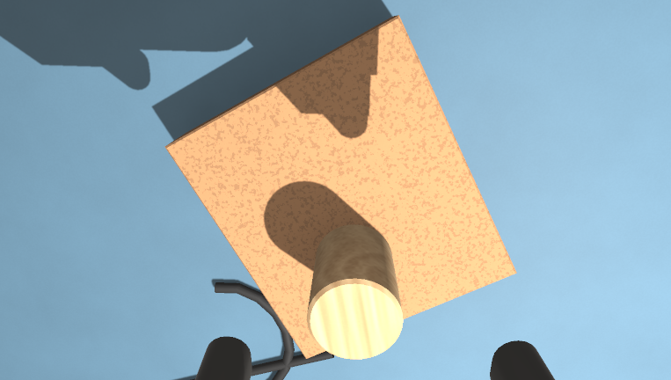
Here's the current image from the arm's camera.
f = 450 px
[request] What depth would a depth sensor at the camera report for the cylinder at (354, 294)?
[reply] 15 centimetres.
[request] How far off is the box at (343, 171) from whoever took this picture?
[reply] I'd estimate 18 centimetres.
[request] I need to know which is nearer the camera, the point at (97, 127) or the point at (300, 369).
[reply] It's the point at (97, 127).
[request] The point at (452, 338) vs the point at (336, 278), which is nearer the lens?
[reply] The point at (336, 278) is in front.
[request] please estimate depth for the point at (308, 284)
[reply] I'd say 20 centimetres.
